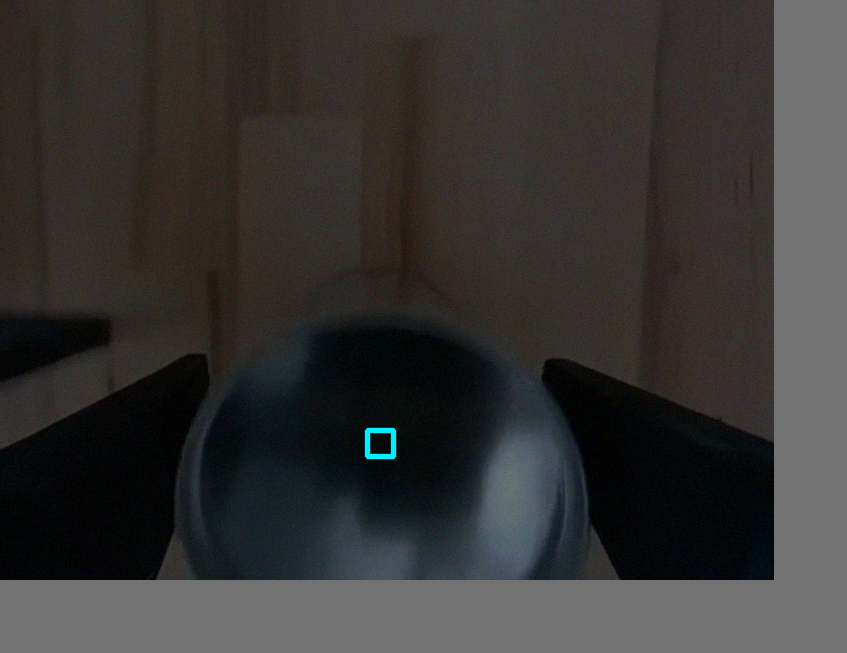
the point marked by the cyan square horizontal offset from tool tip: left by 3 millimeters
